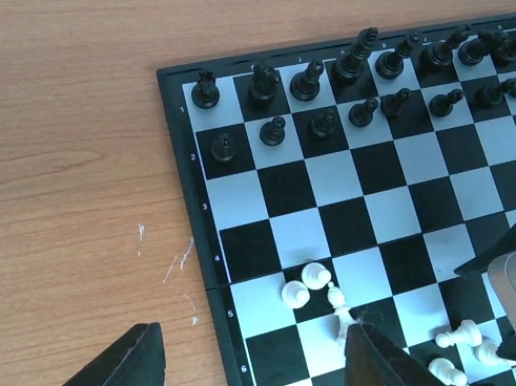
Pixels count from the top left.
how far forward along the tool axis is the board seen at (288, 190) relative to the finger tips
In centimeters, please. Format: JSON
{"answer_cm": 16.4}
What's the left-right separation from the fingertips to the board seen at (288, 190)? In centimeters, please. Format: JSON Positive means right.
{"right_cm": 2.1}
